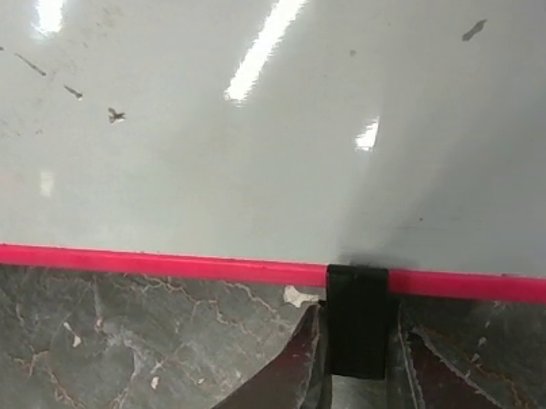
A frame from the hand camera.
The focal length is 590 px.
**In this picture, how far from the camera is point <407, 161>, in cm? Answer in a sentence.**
In camera coordinates, point <407, 161> has a depth of 12.1 cm.

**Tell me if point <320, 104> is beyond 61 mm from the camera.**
yes

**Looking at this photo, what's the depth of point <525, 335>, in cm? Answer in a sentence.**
The z-distance from the camera to point <525, 335> is 13.4 cm.

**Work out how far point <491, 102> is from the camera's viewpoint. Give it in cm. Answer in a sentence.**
Point <491, 102> appears at a camera distance of 11.1 cm.

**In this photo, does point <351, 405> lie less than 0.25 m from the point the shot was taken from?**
yes

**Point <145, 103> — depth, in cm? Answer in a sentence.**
The depth of point <145, 103> is 13.6 cm.

